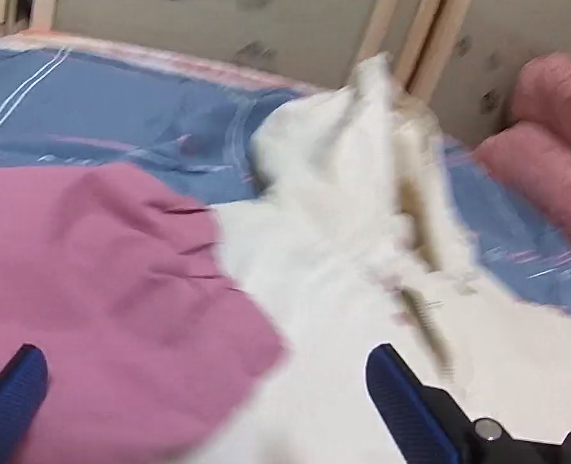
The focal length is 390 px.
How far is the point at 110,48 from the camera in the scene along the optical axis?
0.655 meters

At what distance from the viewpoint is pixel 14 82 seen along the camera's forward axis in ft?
1.277

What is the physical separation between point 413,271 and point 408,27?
2.790 ft

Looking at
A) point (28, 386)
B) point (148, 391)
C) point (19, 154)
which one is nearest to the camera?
point (28, 386)

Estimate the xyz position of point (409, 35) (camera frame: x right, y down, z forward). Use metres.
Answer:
(0.364, -0.528, 0.945)

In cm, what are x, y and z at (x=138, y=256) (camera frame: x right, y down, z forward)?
(-5.8, 1.0, 14.9)

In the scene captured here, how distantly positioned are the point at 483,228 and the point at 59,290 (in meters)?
0.653

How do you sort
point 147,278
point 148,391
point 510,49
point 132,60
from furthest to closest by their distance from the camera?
point 510,49, point 132,60, point 147,278, point 148,391

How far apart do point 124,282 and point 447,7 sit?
44.12 inches

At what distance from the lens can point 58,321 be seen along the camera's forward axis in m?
0.114

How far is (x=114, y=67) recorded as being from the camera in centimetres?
54.2

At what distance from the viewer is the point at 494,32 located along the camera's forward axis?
961mm

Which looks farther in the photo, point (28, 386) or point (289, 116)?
point (289, 116)

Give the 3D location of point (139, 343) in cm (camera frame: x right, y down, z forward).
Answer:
(-5.0, 4.0, 12.7)

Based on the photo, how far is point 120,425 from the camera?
0.343ft

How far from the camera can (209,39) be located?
80.5 centimetres

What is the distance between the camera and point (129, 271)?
144 mm

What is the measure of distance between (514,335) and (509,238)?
0.364 metres

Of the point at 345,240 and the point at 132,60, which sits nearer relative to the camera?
the point at 345,240

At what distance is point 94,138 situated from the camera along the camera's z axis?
338mm

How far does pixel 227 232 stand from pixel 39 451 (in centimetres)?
18.5

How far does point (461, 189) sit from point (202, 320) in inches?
28.32

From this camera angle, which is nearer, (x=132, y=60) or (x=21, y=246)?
(x=21, y=246)
